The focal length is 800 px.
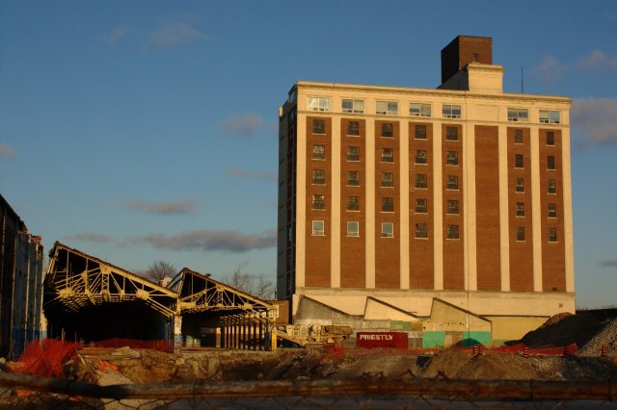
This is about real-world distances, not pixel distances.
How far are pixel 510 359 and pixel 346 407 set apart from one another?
112 feet

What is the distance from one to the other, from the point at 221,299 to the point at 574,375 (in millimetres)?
35712

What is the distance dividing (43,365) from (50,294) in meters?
43.7

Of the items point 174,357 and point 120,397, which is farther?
point 174,357

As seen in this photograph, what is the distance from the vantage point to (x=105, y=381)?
26.2 m

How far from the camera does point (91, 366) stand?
1174 inches

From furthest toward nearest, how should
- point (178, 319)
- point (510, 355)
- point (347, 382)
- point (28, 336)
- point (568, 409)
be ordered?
point (178, 319)
point (28, 336)
point (510, 355)
point (568, 409)
point (347, 382)

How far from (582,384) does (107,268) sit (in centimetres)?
6119

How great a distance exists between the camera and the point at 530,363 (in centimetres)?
4675

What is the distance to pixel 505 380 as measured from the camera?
5.52m

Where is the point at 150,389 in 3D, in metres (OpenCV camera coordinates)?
(-1.11, 1.30, 5.64)

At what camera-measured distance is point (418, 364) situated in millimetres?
52156

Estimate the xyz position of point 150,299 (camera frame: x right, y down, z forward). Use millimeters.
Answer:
(-12966, 7811, 65688)

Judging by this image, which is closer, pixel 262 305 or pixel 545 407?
pixel 545 407

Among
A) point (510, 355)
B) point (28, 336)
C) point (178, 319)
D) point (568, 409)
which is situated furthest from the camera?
point (178, 319)

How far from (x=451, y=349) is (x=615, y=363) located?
11.5 m

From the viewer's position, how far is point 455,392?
535 centimetres

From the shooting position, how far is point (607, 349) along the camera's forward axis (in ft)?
217

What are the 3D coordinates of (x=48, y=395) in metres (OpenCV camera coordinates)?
(-5.24, 3.84, 16.11)

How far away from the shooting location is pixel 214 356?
64375 millimetres

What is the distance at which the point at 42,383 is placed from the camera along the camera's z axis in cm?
577

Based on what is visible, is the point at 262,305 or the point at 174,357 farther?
the point at 262,305

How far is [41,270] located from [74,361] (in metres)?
35.2
